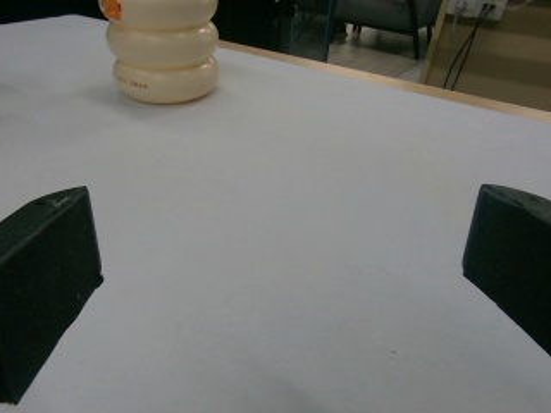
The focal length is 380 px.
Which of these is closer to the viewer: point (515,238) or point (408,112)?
point (515,238)
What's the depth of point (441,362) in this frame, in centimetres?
about 15.2 cm
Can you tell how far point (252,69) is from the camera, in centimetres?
about 44.7 cm
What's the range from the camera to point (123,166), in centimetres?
about 25.7 cm
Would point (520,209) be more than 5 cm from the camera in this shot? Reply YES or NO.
YES
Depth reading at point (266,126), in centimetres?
about 32.0 cm
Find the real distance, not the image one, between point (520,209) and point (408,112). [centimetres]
about 30.6 cm
